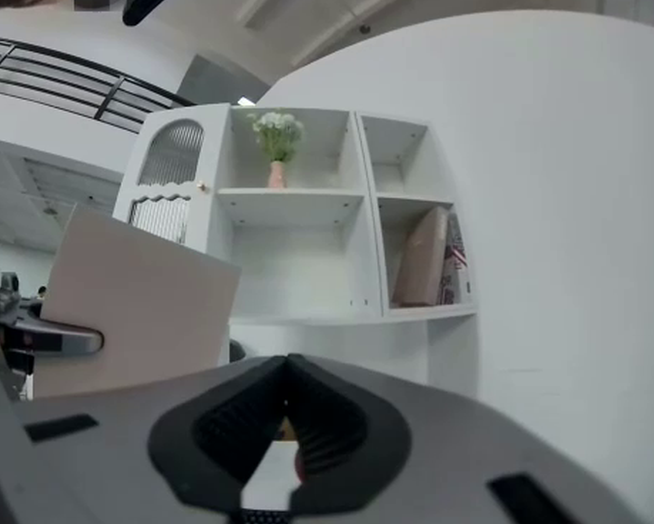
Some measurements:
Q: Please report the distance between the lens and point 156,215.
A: 43.0 cm
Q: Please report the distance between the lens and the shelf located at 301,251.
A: 73.1 cm
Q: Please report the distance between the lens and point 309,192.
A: 52.4 cm
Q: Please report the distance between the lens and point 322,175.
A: 81.0 cm
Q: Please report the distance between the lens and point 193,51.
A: 205.9 cm
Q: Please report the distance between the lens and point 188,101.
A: 188.8 cm
